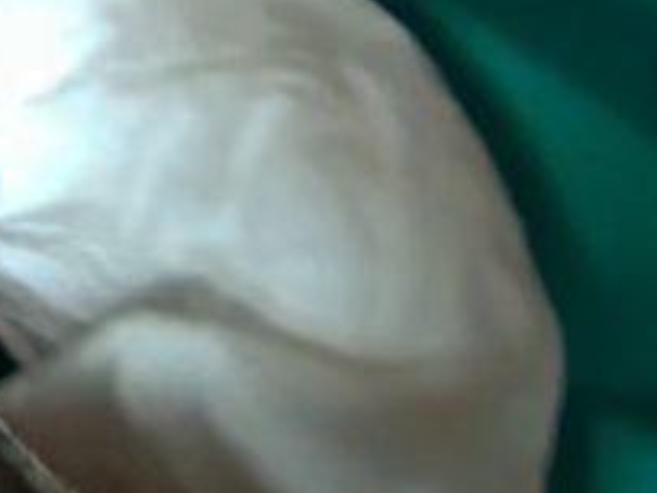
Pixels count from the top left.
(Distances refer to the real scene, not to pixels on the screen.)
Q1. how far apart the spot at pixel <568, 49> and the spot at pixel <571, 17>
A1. Approximately 0.2 inches

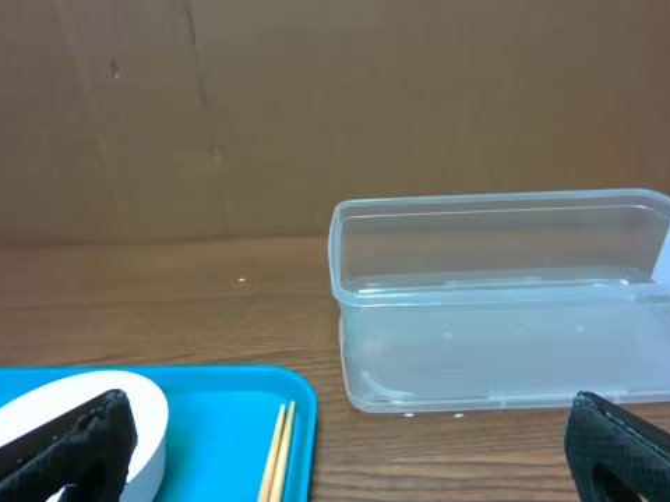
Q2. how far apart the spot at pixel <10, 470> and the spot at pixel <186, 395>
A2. Approximately 12.5 inches

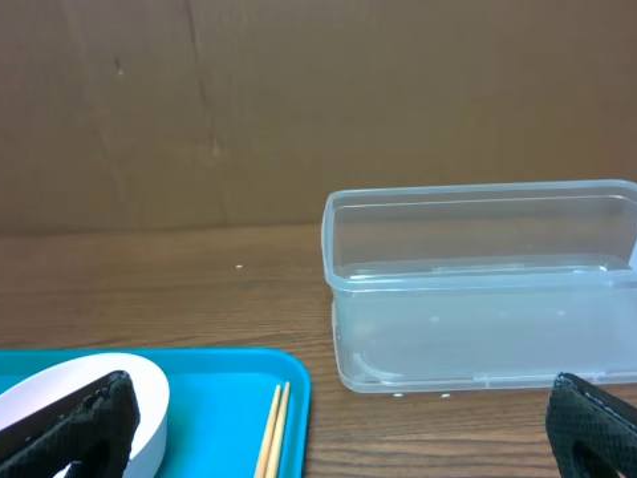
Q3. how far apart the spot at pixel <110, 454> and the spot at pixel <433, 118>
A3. Approximately 21.9 inches

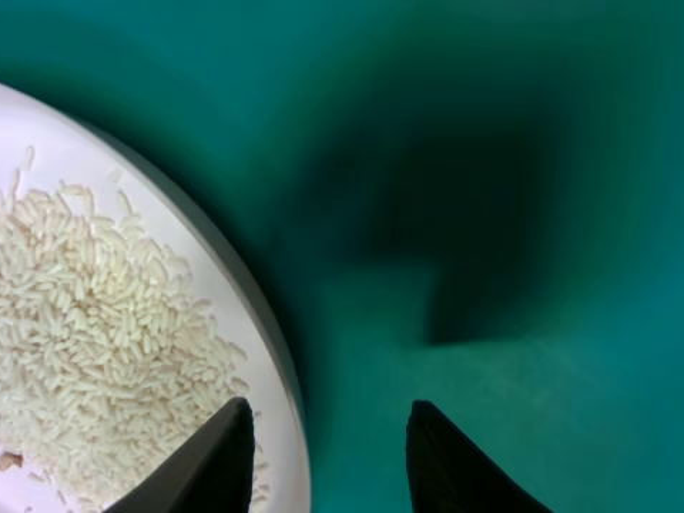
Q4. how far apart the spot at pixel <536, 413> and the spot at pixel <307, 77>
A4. Approximately 3.8 inches

